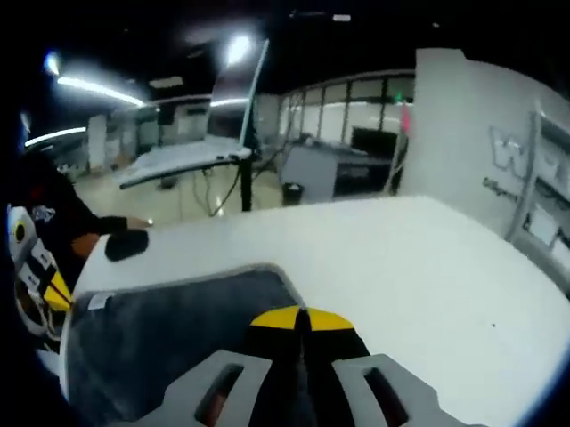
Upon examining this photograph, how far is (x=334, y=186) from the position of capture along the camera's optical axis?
2.055 meters

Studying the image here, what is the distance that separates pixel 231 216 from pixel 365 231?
0.935 feet

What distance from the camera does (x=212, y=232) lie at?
0.317 m

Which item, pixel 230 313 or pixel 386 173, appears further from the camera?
pixel 386 173

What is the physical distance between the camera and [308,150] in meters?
2.225

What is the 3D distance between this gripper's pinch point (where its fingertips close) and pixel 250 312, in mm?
93

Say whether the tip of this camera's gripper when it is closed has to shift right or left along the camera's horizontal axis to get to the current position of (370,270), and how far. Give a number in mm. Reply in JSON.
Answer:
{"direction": "right", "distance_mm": 103}

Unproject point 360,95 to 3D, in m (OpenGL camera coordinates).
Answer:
(1.320, 2.540, -3.096)

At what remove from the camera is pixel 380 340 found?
157 mm

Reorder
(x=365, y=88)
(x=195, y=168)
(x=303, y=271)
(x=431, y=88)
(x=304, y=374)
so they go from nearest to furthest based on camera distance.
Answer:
(x=304, y=374)
(x=303, y=271)
(x=195, y=168)
(x=431, y=88)
(x=365, y=88)

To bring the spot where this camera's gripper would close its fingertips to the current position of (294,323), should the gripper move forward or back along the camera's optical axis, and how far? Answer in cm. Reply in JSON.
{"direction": "back", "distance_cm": 3.9}

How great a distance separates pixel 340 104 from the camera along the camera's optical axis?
357.0cm

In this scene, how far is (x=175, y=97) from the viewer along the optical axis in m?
2.904

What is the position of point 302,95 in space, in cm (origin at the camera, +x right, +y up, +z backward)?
(17.2, 329.4, -423.6)

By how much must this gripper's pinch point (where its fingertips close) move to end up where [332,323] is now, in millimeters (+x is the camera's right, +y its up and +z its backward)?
(8, -1, 39)

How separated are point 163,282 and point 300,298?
0.596 ft

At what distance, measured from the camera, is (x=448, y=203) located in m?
1.825

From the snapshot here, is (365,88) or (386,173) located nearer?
(386,173)

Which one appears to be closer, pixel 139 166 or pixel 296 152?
pixel 139 166

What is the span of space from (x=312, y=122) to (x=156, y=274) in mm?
4924

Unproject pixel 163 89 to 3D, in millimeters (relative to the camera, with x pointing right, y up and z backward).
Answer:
(-2980, 2925, -2660)

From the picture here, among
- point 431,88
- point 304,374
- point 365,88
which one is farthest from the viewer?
point 365,88

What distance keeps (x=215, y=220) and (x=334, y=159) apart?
1.786 meters

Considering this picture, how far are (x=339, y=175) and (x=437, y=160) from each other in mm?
1403

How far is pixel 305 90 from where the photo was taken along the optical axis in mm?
4123

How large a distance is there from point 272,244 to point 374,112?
3.703m

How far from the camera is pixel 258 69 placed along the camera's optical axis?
310 millimetres
